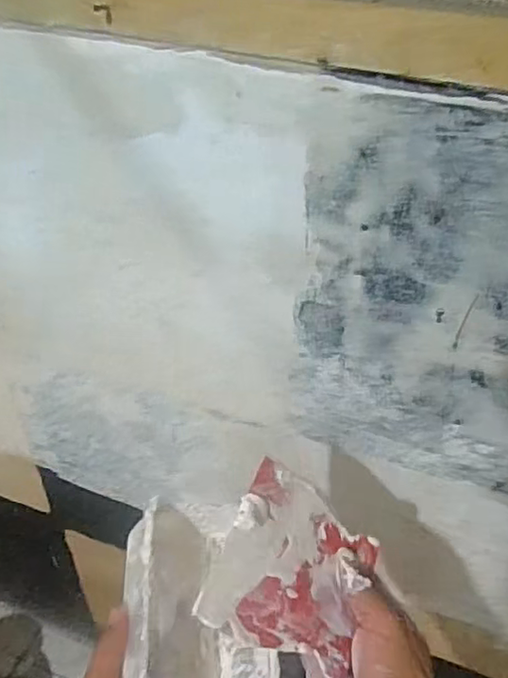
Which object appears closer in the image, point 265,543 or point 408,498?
point 265,543

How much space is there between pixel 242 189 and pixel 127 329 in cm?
27.0

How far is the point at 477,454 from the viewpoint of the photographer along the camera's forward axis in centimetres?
61.5

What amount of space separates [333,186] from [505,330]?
191 millimetres

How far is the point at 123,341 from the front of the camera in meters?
0.74

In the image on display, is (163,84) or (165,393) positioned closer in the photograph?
(163,84)

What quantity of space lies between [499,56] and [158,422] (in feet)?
1.85

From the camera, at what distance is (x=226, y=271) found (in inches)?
23.69

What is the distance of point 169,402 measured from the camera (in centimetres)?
76.0

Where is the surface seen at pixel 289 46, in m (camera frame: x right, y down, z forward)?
(0.026, -0.212, 0.441)

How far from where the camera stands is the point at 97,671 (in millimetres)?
391

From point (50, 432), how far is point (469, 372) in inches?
24.04

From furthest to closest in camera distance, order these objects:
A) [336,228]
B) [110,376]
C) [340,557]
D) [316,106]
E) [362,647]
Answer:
1. [110,376]
2. [336,228]
3. [316,106]
4. [340,557]
5. [362,647]

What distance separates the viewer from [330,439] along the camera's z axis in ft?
2.23

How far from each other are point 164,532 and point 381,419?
26.3 cm

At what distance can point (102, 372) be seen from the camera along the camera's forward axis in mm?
784

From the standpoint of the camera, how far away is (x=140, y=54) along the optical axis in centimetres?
48.6

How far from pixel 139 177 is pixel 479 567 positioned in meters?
0.60

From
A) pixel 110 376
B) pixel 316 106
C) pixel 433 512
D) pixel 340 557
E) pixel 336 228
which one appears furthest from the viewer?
pixel 110 376

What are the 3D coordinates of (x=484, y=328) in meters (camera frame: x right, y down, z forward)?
(0.199, -0.009, 0.519)

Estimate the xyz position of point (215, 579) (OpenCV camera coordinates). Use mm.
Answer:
(-24, 151, 379)

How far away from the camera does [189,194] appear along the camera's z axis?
1.847 ft

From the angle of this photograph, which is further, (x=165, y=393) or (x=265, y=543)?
(x=165, y=393)
